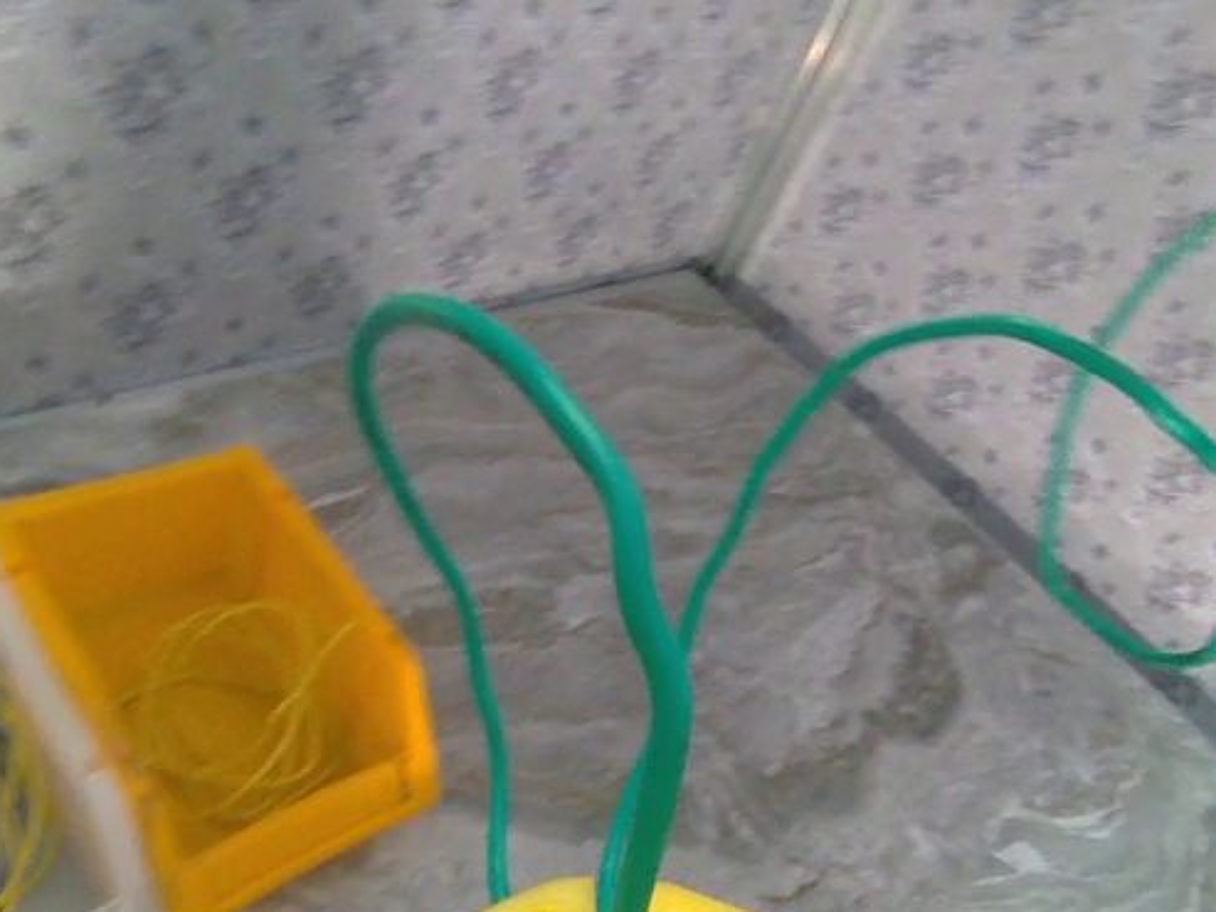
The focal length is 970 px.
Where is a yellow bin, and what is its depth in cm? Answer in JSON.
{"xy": [114, 560], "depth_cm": 42.4}
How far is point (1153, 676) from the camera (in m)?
0.765
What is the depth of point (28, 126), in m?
0.430
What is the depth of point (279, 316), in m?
0.613
